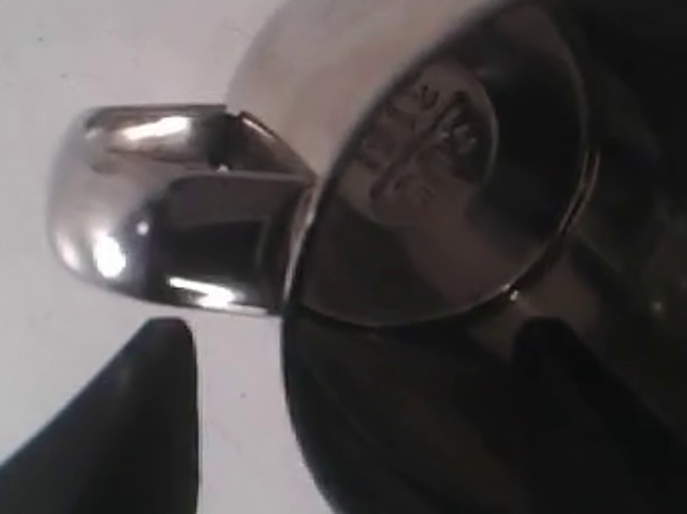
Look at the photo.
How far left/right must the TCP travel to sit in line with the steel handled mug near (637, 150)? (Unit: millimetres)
I'd say 49 millimetres to the right.
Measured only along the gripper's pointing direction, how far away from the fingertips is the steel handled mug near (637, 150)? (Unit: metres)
Around 0.058 metres forward.
